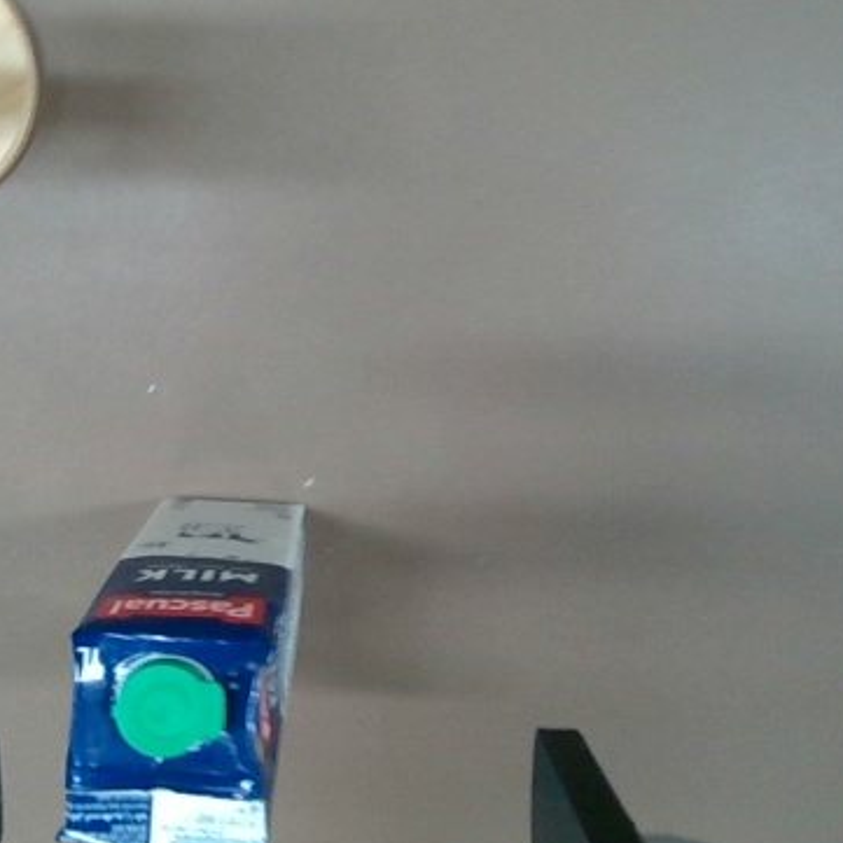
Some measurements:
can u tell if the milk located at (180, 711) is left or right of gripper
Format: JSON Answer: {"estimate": "left"}
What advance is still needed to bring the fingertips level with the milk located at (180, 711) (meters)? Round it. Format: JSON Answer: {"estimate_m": 0.13}
